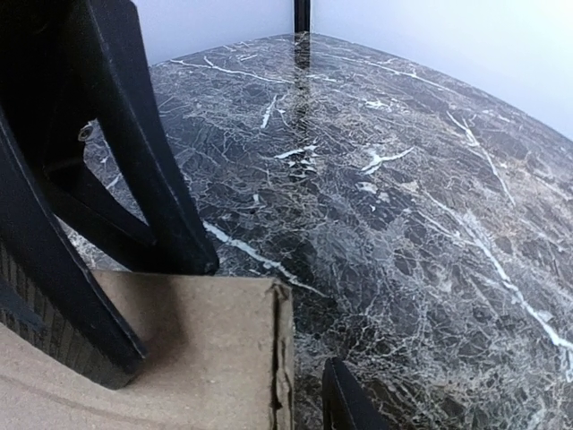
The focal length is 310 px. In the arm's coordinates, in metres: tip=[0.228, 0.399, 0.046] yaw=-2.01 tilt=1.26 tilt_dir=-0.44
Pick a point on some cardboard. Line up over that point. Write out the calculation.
Cardboard: at (216, 333)
Where the gripper would land: (279, 371)
Offset right in the picture ~ -0.010 m
Offset up in the picture ~ -0.010 m (measured in the arm's xy plane; from this camera angle, the point appears above the landing spot)
Picture right, in the arm's axes = (cos(yaw), sin(yaw)) = (cos(-2.01), sin(-2.01)) = (-0.425, -0.905)
Picture up, in the arm's axes = (-sin(yaw), cos(yaw)) = (0.905, -0.425)
Move = offset right * picture right + offset up * picture up = -0.010 * (-0.425, -0.905) + (-0.010) * (0.905, -0.425) = (-0.005, 0.013) m
Goal = tip + move = (0.228, 0.399) + (-0.005, 0.013) = (0.223, 0.412) m
Distance to move = sqrt((-0.005)**2 + 0.013**2) = 0.014 m
Lined up before moving (within 0.02 m)? 0.014 < 0.02, so yes
